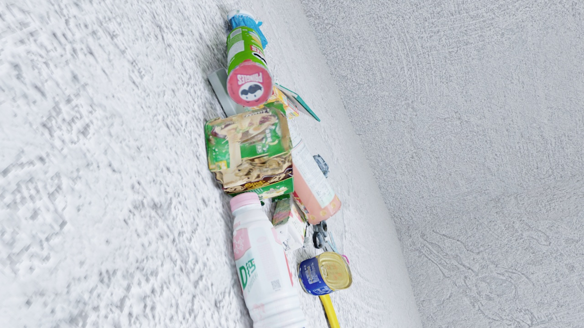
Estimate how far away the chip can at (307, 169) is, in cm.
71.6
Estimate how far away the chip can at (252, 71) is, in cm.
73.0
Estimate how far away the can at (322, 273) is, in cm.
80.3
